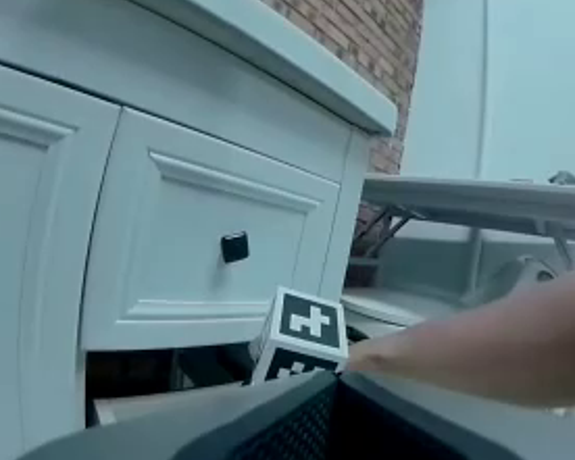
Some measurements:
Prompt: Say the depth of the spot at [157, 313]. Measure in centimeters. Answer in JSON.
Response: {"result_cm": 30.9}

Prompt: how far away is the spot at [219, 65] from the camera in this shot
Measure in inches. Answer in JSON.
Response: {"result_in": 11.8}

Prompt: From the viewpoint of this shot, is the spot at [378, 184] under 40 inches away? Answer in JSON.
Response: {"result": true}

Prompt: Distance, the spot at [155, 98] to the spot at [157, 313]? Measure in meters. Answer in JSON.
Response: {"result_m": 0.209}

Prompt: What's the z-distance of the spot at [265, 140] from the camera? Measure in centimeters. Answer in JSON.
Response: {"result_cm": 35.3}

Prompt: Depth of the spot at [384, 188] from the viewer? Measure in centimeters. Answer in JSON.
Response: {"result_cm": 71.3}

